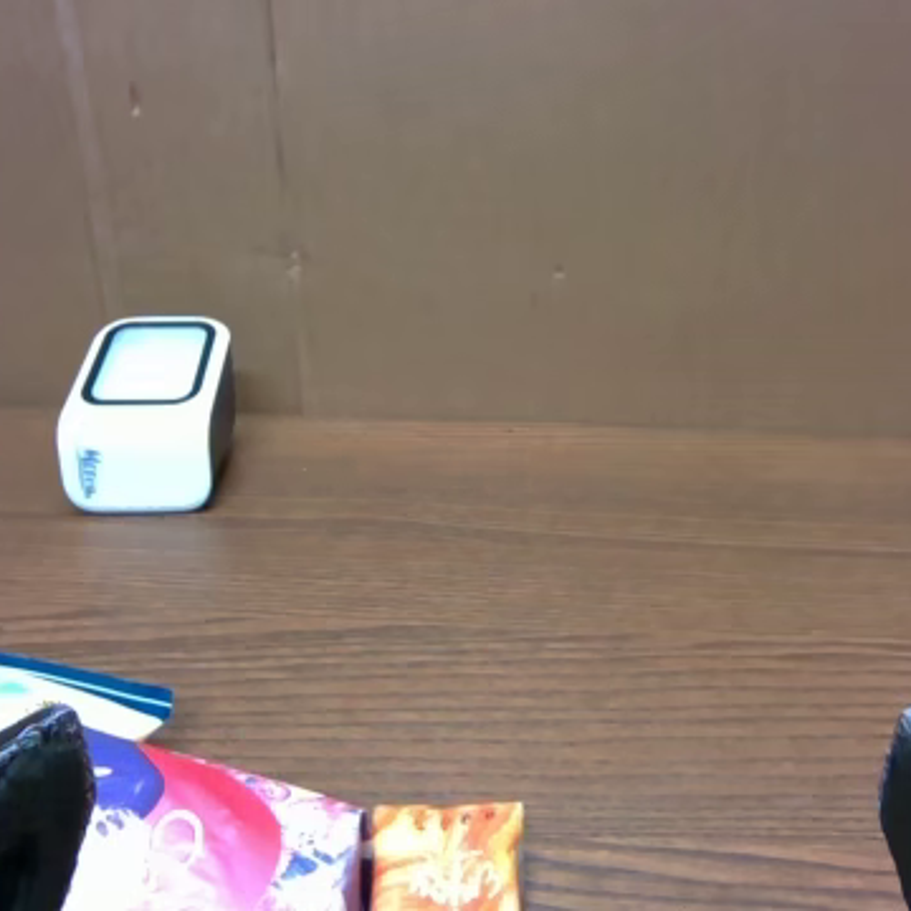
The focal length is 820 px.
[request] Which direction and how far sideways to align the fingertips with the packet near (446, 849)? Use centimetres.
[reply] My estimate is 1.2 centimetres to the left.
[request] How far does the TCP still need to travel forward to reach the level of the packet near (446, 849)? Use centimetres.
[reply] 11.4 centimetres along the approach axis.
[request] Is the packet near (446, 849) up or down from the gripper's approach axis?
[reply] Move down.
